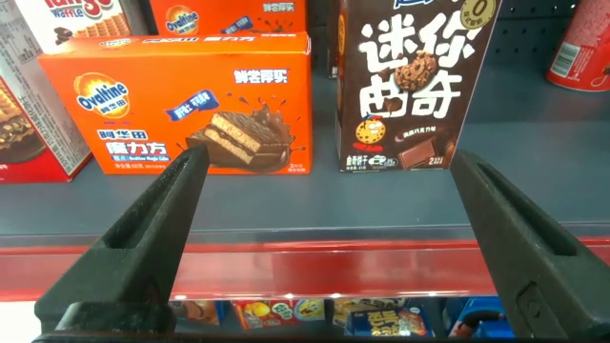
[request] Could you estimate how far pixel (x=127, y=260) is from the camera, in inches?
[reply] 2.8 in
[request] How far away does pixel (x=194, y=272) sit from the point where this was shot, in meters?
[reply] 0.210 m
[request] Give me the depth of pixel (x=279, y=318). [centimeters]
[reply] 55.9 cm
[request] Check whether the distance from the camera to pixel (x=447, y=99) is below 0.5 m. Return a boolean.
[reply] true
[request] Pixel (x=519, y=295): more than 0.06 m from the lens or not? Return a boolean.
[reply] true
